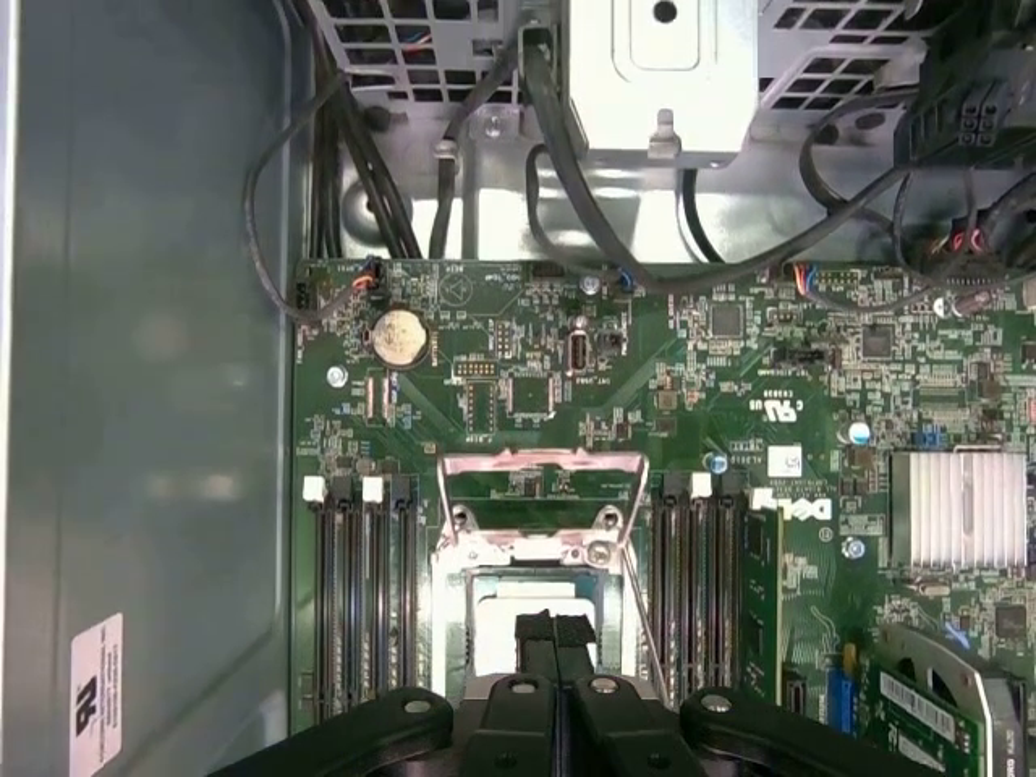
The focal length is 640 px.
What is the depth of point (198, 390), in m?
0.175
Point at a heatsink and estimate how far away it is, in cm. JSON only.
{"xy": [959, 502], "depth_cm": 23.7}
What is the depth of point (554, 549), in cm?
23.6
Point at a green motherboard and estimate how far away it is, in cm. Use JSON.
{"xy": [771, 408], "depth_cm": 24.6}
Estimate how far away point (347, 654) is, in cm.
23.9
